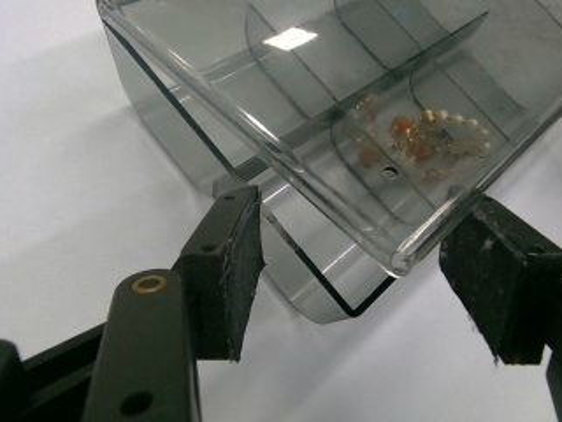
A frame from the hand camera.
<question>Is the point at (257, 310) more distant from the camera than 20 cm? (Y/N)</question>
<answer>N</answer>
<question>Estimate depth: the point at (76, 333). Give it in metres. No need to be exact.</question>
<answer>That's 0.13 m.</answer>
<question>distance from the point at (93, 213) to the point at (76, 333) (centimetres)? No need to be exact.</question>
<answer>That's roughly 4 cm.</answer>
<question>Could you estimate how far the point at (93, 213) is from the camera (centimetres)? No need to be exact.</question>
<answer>Around 15 cm.</answer>
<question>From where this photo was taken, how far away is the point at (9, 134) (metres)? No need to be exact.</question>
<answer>Roughly 0.15 m from the viewpoint.</answer>
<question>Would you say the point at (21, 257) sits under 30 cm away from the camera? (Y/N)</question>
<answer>Y</answer>
